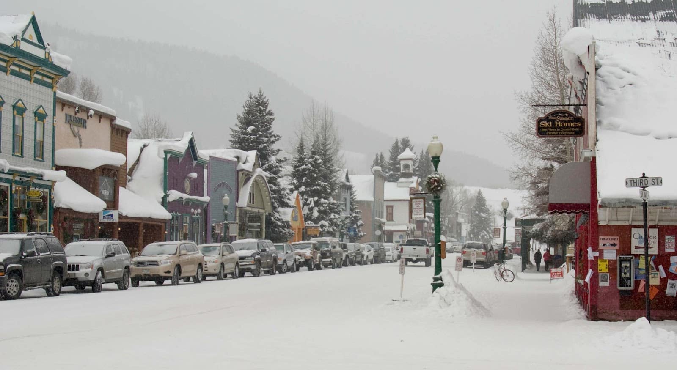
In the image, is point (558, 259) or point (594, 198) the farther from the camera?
point (558, 259)

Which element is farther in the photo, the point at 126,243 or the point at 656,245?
the point at 126,243

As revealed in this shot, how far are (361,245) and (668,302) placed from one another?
47599mm

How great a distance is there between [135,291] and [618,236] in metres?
16.1

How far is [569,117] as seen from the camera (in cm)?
1905

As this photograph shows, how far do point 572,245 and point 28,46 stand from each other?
2975 centimetres

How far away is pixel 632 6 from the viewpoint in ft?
73.6

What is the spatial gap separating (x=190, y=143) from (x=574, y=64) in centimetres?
3726

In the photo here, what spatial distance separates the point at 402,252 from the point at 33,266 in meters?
30.4

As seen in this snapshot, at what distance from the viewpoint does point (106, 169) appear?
136 ft

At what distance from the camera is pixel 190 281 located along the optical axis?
116 ft

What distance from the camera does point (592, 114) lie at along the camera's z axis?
1838 centimetres

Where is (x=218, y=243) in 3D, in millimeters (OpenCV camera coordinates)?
(-5418, 2647, 36719)

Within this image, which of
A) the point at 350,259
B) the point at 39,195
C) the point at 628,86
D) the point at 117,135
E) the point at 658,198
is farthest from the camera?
the point at 350,259

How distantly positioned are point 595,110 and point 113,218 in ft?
82.3

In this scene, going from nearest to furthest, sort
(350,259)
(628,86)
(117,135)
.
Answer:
1. (628,86)
2. (117,135)
3. (350,259)

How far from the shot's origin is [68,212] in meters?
37.1

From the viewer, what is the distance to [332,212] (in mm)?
77062

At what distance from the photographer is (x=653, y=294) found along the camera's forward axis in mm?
17531

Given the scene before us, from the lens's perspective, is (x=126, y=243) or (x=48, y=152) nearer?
(x=48, y=152)

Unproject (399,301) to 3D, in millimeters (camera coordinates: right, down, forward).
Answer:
(1535, 2932, 20484)

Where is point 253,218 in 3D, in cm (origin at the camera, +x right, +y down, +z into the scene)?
(-673, 267, 6438)

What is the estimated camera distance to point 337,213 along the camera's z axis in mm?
78500
